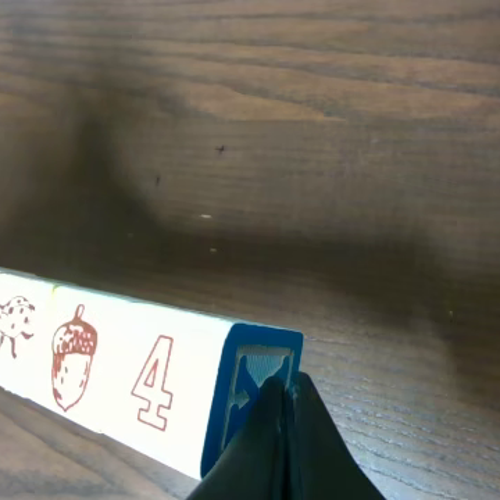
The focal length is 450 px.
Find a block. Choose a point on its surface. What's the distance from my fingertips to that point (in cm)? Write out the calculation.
Where the fingertips would meet: pixel (273, 413), depth ≈ 9.5 cm
Block: pixel (150, 370), depth ≈ 9.2 cm
Forward = object depth − fingertip depth = 9.2 − 9.5 = -0.3 cm
Right of the fingertips ≈ -2.5 cm
Down from the fingertips ≈ -1.0 cm
Straight-line distance = √(forward² + right² + down²) = √((-0.3)² + (-2.5)² + (-1.0)²) = 2.7 cm
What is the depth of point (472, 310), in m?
0.165
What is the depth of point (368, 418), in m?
0.168
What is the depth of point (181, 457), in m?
0.086
